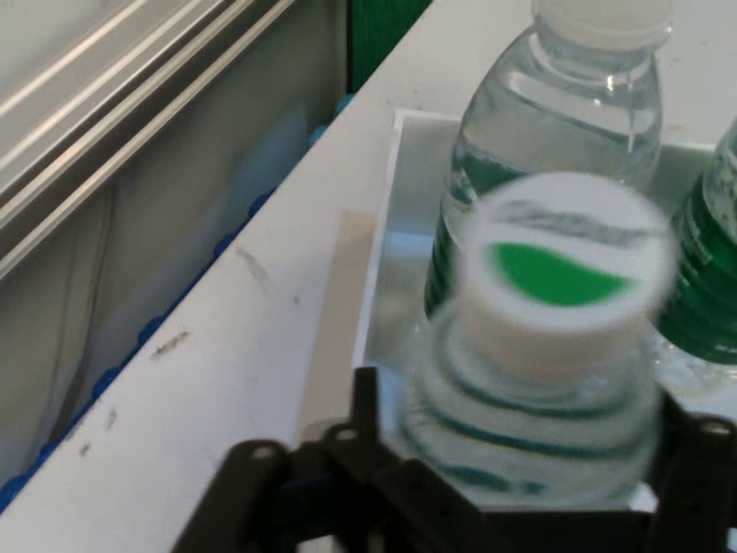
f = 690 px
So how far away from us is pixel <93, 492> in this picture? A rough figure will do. around 28 centimetres
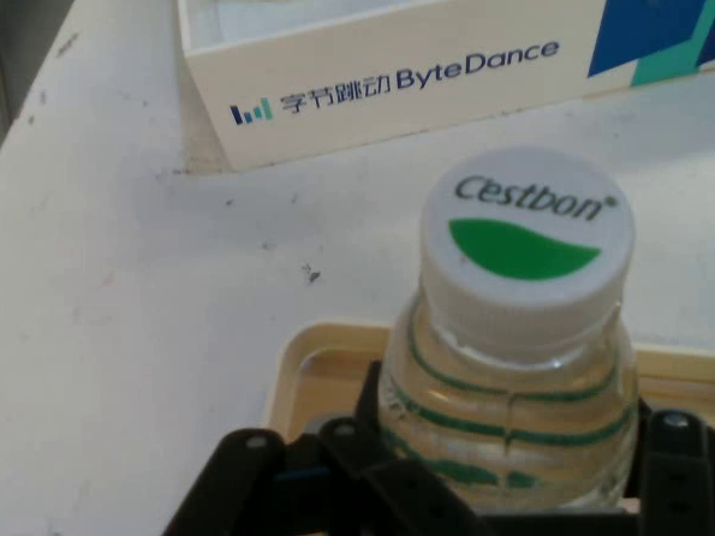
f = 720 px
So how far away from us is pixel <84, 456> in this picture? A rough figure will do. around 31 centimetres
